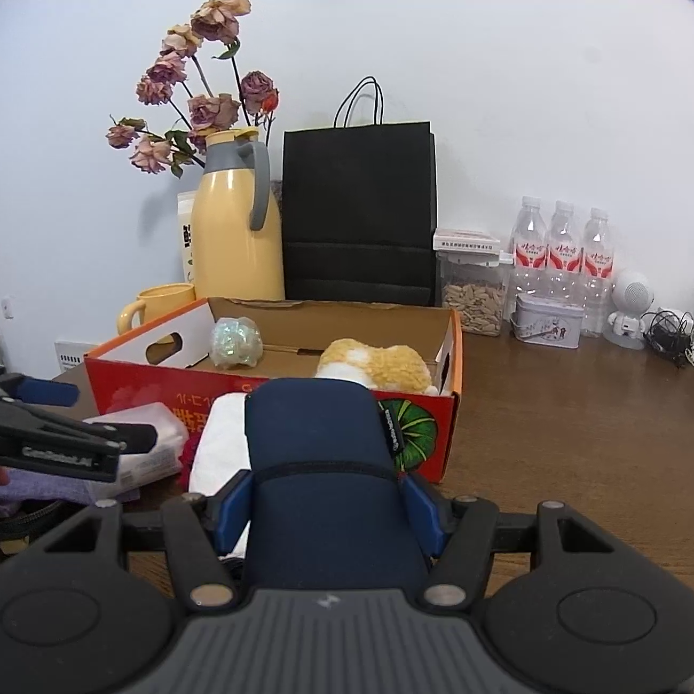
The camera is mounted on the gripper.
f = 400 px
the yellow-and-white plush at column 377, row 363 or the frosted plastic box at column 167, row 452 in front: frosted plastic box
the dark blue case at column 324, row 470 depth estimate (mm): 131
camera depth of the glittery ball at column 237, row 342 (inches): 17.3
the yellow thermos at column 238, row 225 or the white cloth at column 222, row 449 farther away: yellow thermos
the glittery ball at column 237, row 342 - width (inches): 2.4
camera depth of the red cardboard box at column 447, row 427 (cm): 24.8
